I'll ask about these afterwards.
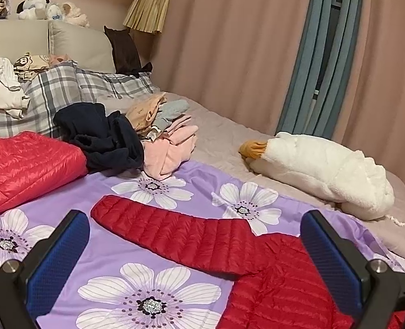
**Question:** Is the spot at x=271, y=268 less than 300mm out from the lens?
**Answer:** no

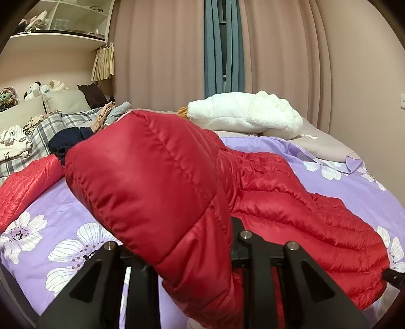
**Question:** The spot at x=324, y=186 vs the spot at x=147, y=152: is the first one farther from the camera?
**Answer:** yes

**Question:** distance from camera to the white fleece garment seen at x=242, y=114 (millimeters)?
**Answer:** The white fleece garment seen at x=242, y=114 sits about 600mm away.

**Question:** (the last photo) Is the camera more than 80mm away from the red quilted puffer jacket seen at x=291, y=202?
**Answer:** yes

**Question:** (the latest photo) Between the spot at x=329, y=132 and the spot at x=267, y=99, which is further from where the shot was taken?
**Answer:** The spot at x=329, y=132 is further.

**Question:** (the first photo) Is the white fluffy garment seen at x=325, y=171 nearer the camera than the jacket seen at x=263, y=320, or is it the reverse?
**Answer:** The jacket.

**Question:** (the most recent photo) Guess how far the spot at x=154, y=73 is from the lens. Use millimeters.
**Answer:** 1247mm, roughly.

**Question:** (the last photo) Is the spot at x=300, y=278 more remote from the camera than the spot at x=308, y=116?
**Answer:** no

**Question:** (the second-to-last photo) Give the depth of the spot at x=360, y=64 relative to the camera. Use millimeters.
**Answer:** Roughly 1168mm.

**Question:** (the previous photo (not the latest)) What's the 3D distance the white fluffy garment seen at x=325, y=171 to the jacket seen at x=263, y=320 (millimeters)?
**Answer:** Close to 557mm.

